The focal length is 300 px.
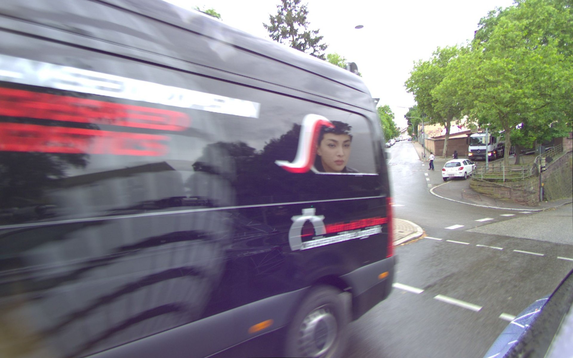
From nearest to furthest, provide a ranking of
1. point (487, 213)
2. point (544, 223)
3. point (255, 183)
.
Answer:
1. point (255, 183)
2. point (544, 223)
3. point (487, 213)

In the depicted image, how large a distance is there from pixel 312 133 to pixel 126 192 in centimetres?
135

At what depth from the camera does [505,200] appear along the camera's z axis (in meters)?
17.5

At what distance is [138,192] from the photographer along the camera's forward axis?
144 centimetres

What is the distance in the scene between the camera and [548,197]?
23.5 meters

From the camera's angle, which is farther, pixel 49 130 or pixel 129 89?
pixel 129 89

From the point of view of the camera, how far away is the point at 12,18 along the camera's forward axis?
123cm

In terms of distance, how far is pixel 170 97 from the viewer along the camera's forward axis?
165cm

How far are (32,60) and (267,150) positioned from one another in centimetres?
123

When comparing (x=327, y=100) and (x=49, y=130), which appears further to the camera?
(x=327, y=100)

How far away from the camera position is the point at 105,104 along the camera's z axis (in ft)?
4.62

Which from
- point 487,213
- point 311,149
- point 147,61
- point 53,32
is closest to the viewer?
point 53,32

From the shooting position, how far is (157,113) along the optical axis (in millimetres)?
1563

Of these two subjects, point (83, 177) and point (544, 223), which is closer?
point (83, 177)

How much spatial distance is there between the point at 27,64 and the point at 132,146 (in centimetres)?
51

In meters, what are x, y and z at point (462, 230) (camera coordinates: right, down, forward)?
(5.19, 1.53, 8.53)

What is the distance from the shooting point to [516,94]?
51.0 ft

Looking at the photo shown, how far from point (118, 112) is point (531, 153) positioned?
43052 millimetres

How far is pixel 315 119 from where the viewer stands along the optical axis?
237cm

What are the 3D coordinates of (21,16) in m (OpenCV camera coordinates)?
(-1.10, -0.64, 1.24)

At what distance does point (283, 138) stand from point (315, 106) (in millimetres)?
427

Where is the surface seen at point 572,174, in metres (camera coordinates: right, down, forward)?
(31.55, -0.07, 32.28)

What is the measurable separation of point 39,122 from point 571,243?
9.74m
